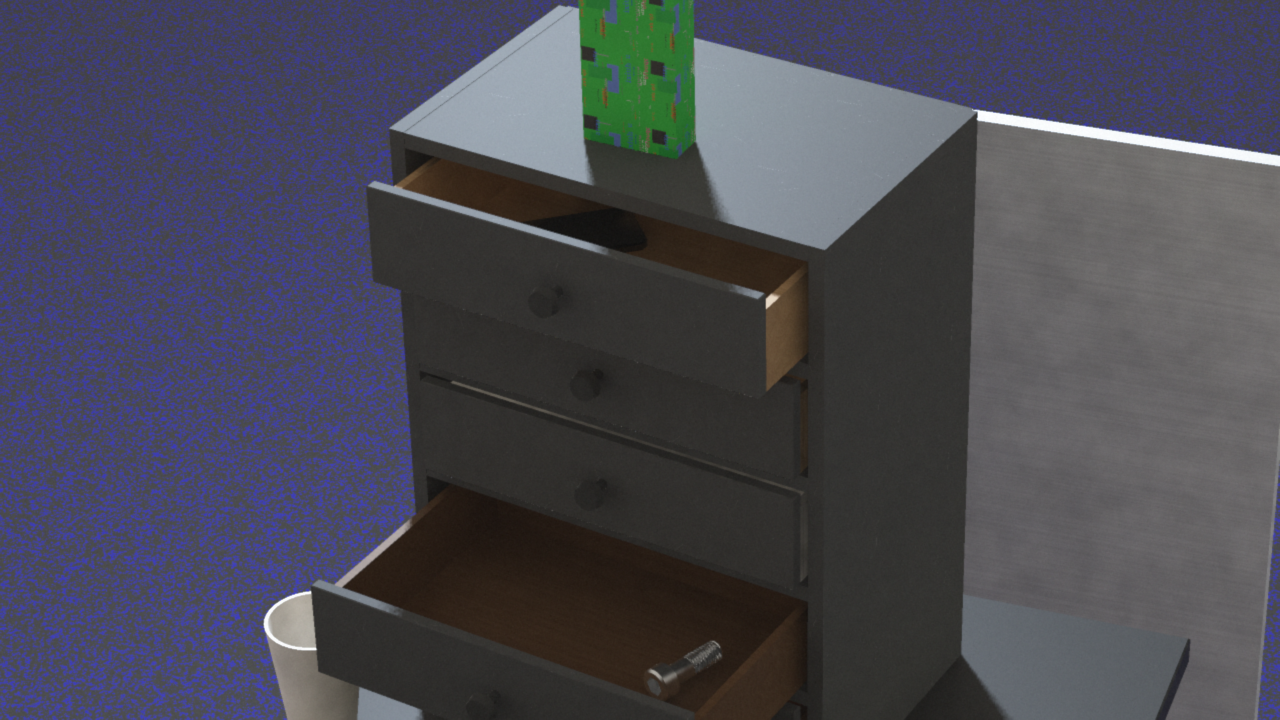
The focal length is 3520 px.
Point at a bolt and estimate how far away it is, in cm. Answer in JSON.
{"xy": [680, 670], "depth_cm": 307.3}
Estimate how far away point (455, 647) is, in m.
3.011
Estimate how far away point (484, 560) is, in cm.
326.1
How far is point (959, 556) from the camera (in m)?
3.269
